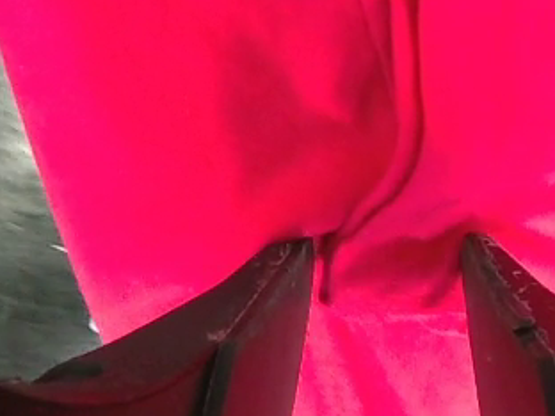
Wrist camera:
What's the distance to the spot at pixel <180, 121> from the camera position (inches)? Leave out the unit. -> 5.1
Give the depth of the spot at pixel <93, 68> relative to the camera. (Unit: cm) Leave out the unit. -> 12.4
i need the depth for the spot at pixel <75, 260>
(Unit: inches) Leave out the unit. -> 5.9
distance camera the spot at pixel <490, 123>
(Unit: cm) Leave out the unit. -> 12.6
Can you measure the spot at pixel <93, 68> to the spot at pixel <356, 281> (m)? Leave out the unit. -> 0.069
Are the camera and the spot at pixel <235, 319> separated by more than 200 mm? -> No.
